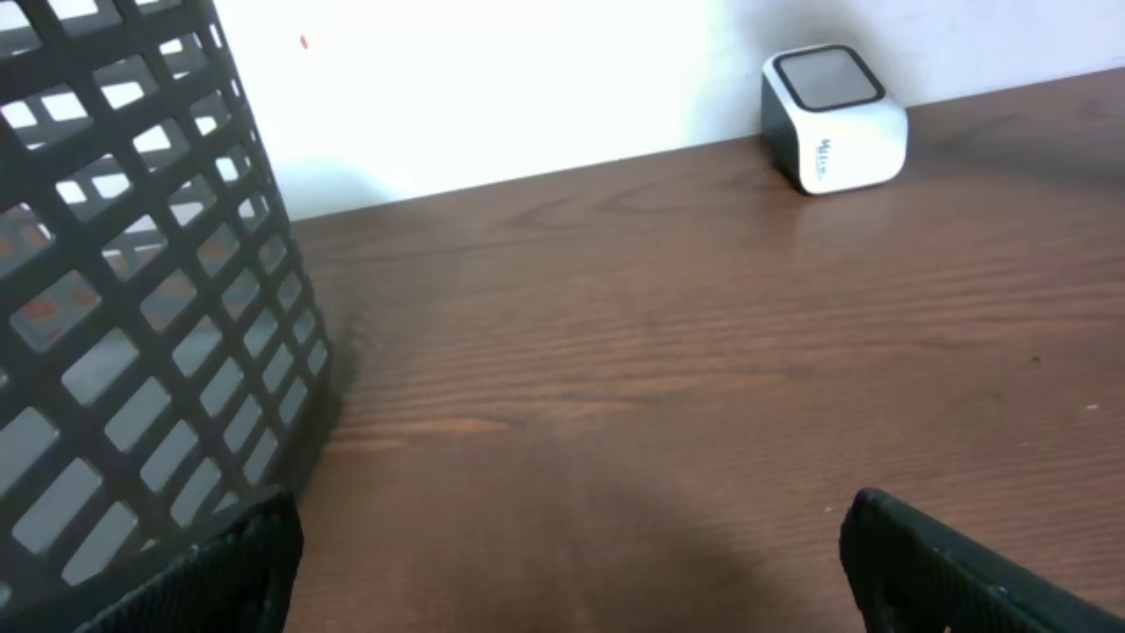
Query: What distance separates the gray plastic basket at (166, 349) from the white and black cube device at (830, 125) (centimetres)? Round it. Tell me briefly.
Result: approx 44 cm
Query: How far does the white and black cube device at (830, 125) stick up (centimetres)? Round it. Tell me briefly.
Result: It stands 9 cm high.
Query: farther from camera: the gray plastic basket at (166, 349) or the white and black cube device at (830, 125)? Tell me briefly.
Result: The white and black cube device is further away.
